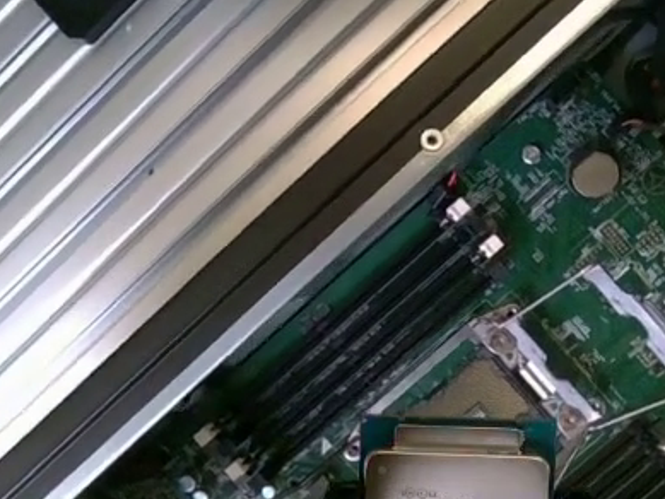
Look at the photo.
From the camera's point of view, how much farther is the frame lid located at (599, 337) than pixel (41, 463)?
12.4 cm
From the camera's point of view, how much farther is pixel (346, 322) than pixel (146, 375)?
14.6 cm
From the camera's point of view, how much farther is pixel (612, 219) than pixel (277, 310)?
13.2 cm
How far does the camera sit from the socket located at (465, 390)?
29.2 cm
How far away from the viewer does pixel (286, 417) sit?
30.7 cm
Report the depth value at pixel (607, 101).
28.6 cm
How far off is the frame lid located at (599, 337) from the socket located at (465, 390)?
6.4 cm
